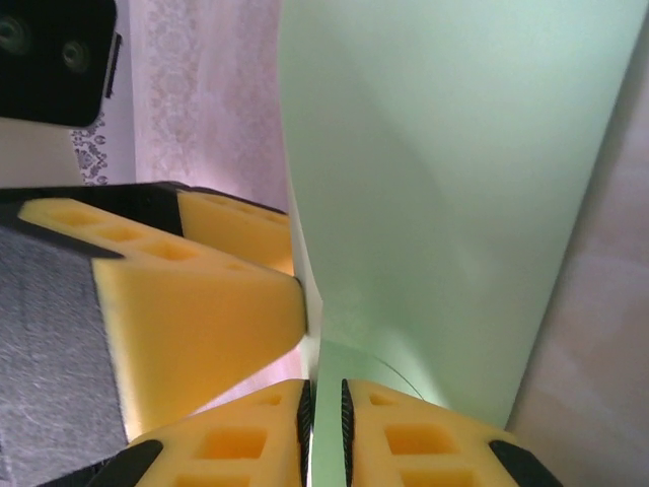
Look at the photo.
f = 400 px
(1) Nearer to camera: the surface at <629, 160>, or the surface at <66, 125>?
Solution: surface at <629, 160>
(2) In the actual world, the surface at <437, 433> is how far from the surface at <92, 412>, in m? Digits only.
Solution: 0.063
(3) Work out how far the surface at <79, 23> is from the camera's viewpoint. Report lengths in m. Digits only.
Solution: 0.114
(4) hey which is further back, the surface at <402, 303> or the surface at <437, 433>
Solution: surface at <402, 303>
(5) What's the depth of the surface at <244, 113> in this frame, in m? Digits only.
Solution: 0.194
